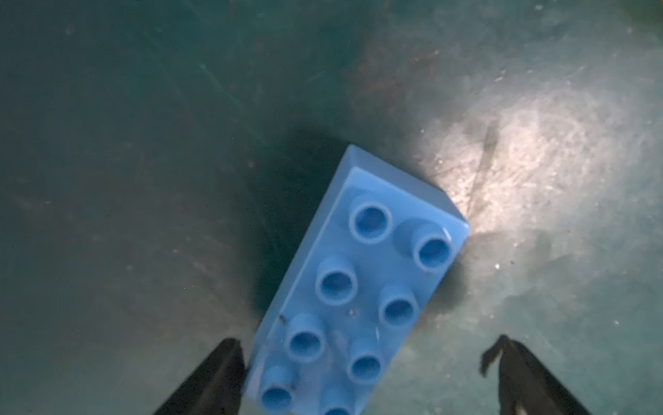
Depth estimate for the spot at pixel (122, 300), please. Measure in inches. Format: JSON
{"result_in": 4.2}
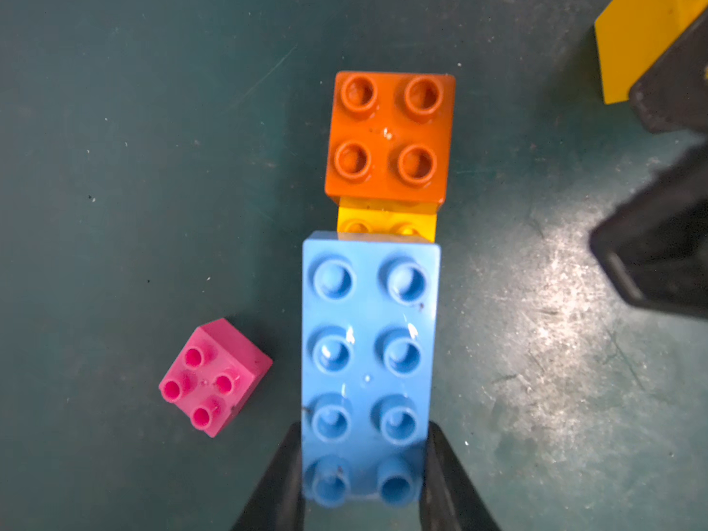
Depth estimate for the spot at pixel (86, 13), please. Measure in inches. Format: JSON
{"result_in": 6.1}
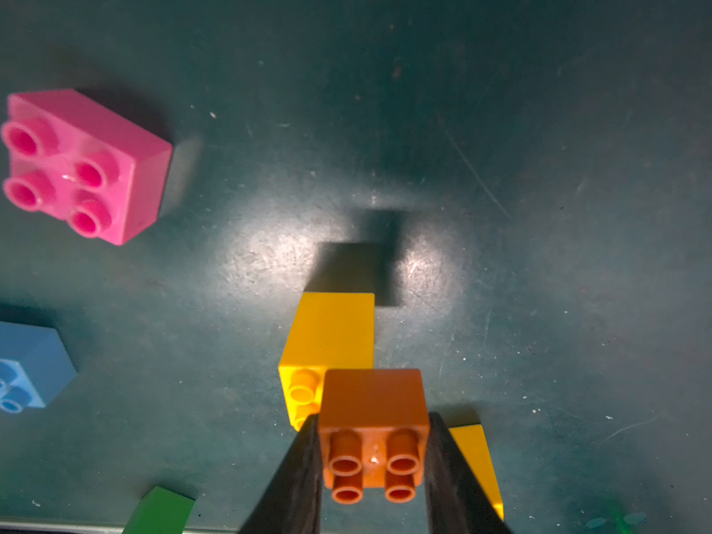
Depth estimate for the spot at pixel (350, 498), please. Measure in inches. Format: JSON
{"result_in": 3.7}
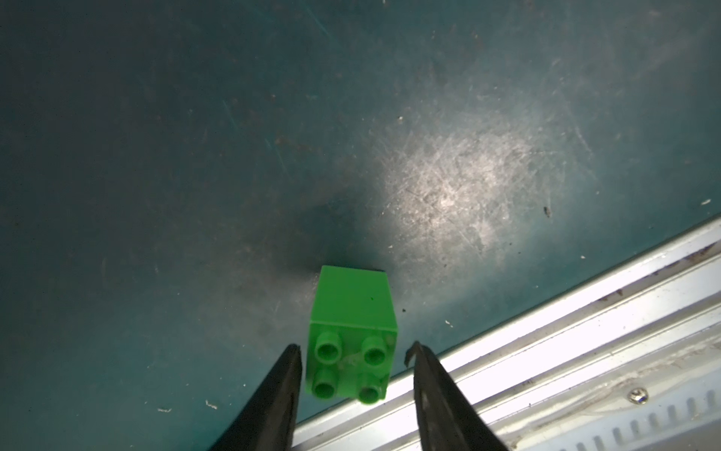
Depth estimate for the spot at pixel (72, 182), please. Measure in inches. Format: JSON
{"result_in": 4.2}
